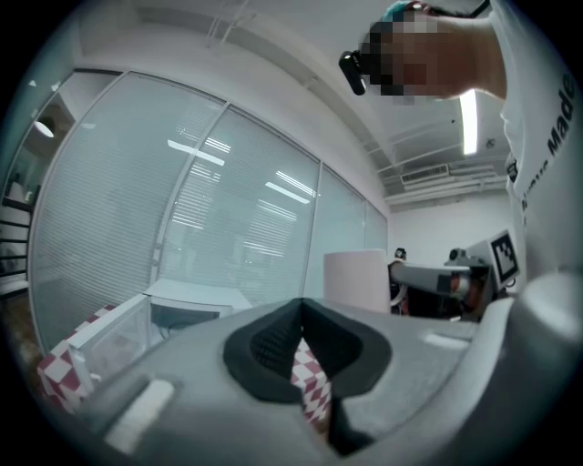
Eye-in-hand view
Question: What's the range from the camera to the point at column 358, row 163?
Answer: About 7.3 feet.

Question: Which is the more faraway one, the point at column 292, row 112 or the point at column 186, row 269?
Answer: The point at column 292, row 112.

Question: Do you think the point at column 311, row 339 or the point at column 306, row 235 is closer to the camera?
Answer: The point at column 311, row 339.

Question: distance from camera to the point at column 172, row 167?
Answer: About 2.4 feet.

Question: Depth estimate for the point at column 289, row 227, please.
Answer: About 4.2 feet.

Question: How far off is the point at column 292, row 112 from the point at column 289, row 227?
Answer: About 4.9 feet.

